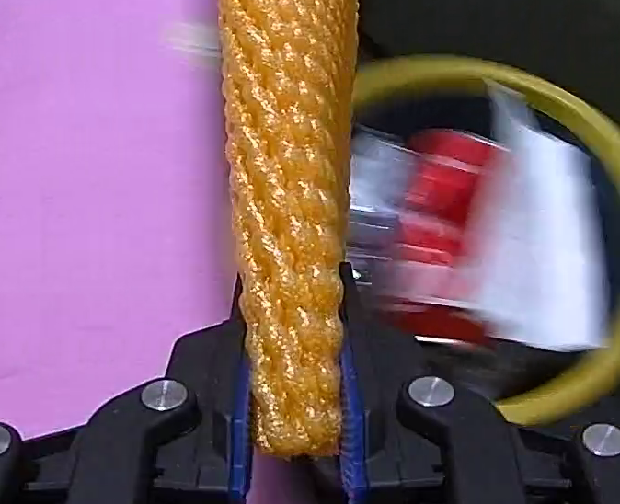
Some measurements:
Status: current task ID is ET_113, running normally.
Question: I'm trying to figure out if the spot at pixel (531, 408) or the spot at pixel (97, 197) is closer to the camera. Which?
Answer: spot at pixel (531, 408)

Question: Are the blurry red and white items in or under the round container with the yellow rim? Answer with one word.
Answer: In

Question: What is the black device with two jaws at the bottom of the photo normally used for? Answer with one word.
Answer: Gripping

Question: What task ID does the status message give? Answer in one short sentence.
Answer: The task ID is ET_113.

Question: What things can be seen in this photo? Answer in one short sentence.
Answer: A knobbly orange-yellow object is held between black and blue gripper jaws, with a pink surface and a yellow-rimmed round container holding blurry red, white and clear items behind it.

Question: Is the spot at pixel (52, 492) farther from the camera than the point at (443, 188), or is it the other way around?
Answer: point at (443, 188)

